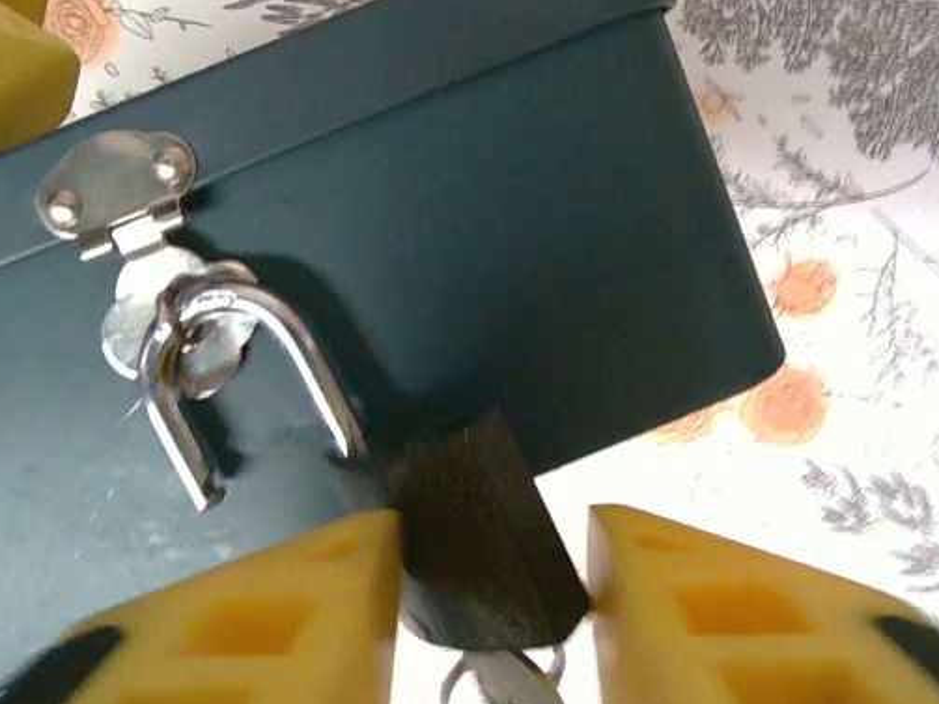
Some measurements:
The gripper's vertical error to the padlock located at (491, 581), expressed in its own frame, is 0.1 cm down.
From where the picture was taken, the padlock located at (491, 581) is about 8.9 cm away.
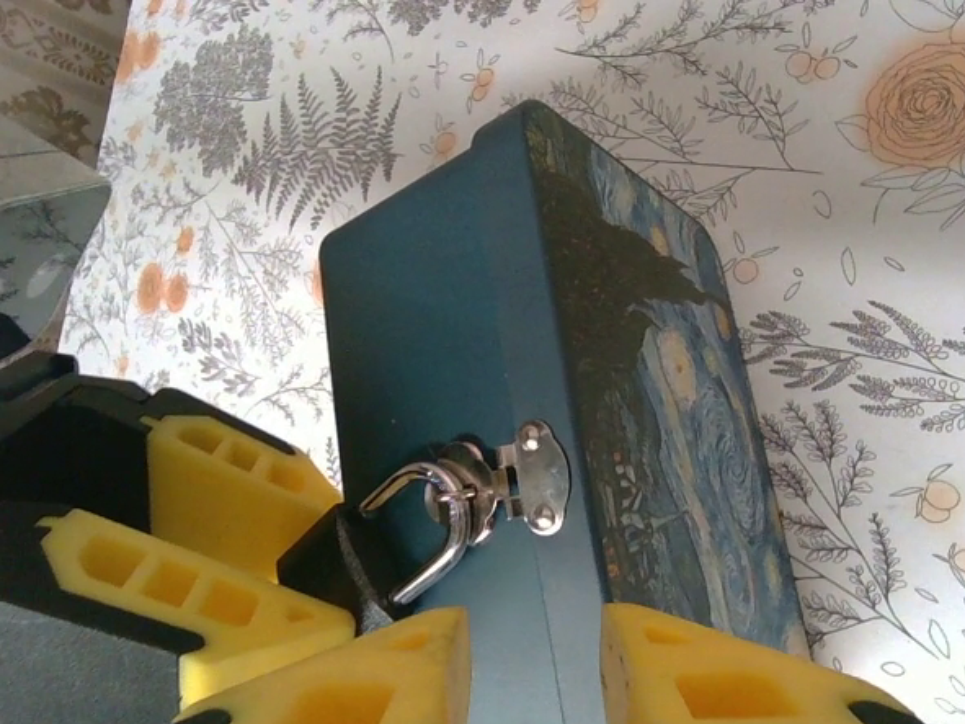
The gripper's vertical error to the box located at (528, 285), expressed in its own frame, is 3.6 cm up.
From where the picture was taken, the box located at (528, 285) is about 13.1 cm away.
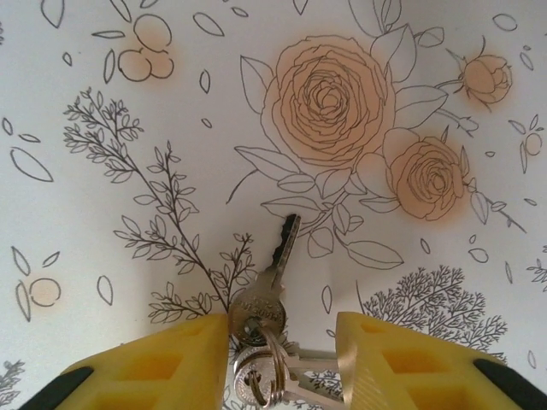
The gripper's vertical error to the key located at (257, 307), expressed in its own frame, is 0.4 cm up.
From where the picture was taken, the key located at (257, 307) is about 9.5 cm away.
